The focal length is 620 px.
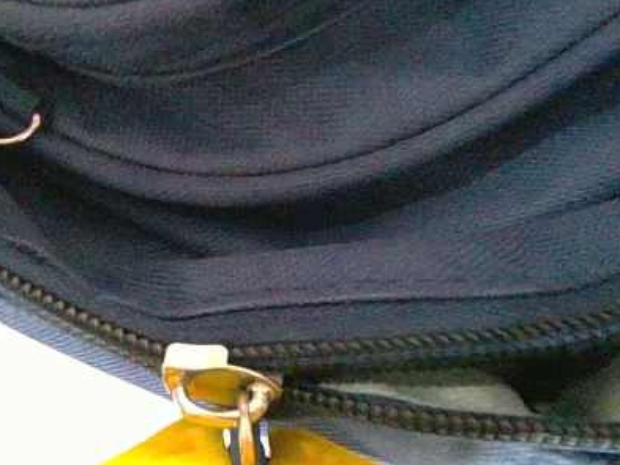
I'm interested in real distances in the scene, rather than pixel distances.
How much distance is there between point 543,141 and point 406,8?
0.102 ft

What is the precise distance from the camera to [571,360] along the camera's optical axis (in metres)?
0.09

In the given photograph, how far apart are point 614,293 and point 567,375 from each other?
0.56 inches

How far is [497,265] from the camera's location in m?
0.09

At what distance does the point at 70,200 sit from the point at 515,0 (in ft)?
0.28

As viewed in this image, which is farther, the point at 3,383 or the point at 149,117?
the point at 3,383

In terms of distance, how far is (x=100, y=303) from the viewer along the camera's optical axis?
90 millimetres

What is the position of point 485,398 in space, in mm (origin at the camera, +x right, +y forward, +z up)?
(24, 88, -23)

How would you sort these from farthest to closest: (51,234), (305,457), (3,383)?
(3,383) → (51,234) → (305,457)

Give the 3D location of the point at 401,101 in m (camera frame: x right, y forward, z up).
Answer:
(0.015, 0.104, 0.022)

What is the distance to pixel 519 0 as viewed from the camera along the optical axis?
103 mm

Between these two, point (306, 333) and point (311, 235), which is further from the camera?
point (311, 235)

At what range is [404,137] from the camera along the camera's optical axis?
10.3cm

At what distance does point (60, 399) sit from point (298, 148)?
8.9cm

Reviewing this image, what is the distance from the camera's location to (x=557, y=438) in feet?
0.27

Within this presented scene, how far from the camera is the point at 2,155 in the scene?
110 mm

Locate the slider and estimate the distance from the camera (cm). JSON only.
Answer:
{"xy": [215, 380], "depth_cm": 8.4}

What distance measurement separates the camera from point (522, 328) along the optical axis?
3.36 inches
